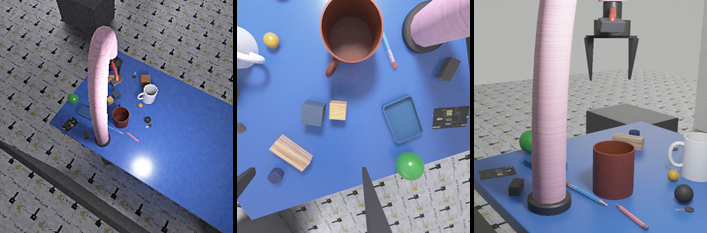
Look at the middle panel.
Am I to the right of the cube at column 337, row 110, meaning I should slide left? No.
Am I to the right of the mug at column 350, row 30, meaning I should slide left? No.
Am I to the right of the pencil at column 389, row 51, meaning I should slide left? No.
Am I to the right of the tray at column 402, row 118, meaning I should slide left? No.
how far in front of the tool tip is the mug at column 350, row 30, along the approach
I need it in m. Approximately 0.223 m.
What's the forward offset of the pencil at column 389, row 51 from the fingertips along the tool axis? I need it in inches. Close to 8.6 in.
